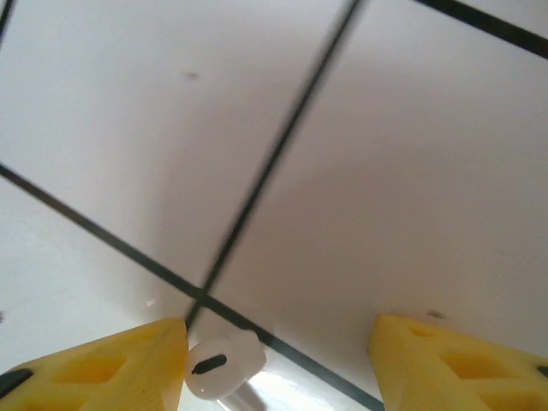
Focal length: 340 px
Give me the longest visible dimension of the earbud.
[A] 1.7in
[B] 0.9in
B
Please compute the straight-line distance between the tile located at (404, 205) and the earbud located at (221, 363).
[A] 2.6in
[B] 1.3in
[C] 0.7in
A
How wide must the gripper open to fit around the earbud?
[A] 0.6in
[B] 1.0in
A
